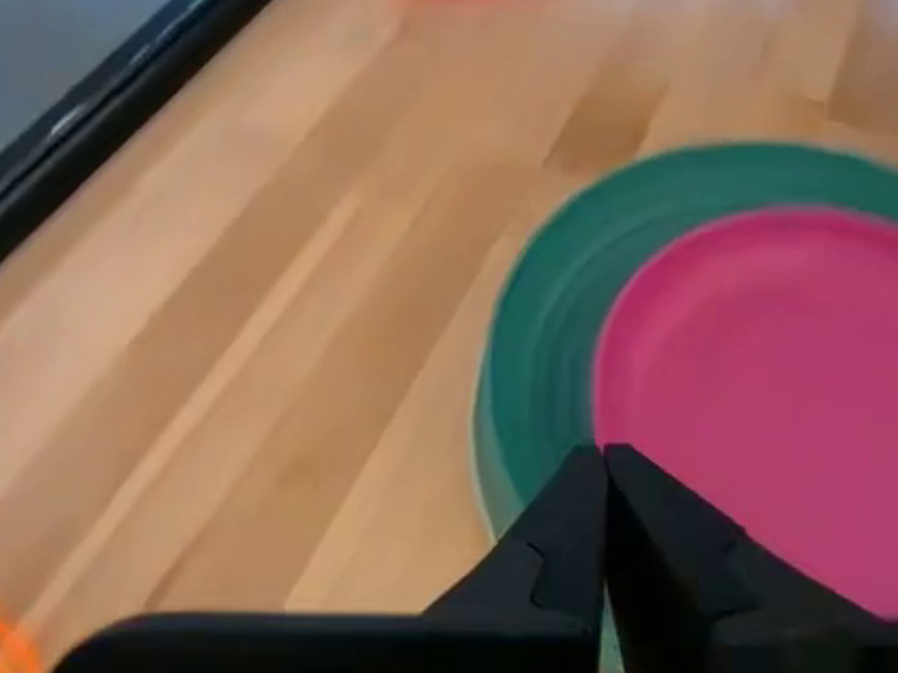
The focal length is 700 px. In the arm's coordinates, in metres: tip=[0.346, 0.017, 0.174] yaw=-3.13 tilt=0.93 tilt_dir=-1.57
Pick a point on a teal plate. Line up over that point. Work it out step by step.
Teal plate: pixel (690, 185)
Where the gripper would land: (560, 669)
Offset right in the image: about 0.061 m
Offset up in the image: about 0.192 m
Image right, in the arm's axes = (cos(yaw), sin(yaw)) = (cos(-3.13), sin(-3.13)) = (-1.000, -0.012)
Image up, in the arm's axes = (-sin(yaw), cos(yaw)) = (0.012, -1.000)
Move = offset right * image right + offset up * image up = 0.061 * (-1.000, -0.012) + 0.192 * (0.012, -1.000) = (-0.059, -0.193) m
Goal = tip + move = (0.346, 0.017) + (-0.059, -0.193) = (0.287, -0.176) m
Length of the move = sqrt((-0.059)^2 + (-0.193)^2) = 0.202 m
Already lined up (within 0.02 m)? 0.202 >= 0.02, so no
